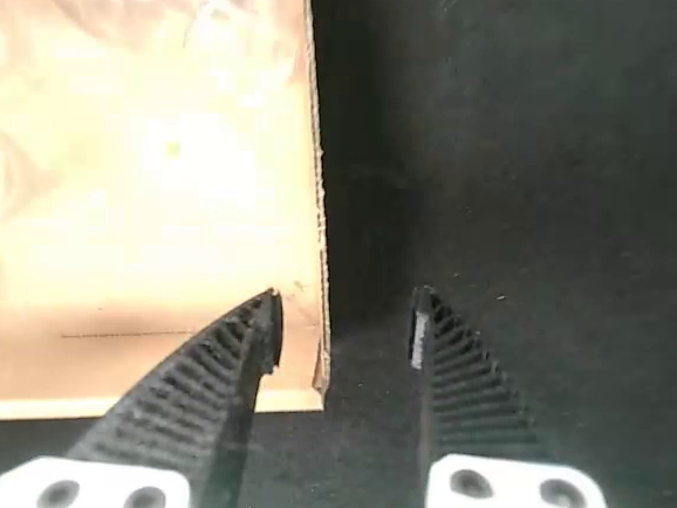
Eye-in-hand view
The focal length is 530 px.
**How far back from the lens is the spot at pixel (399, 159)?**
18.6 cm

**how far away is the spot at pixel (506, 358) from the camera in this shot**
19.6 cm

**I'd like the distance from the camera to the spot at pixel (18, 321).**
19.9 cm

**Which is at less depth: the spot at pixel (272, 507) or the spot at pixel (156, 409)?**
The spot at pixel (156, 409)

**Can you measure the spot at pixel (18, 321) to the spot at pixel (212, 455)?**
15.4 cm

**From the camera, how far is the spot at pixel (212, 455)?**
8.3 cm

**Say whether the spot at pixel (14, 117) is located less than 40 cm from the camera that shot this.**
Yes

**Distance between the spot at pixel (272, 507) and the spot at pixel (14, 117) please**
17.5 cm

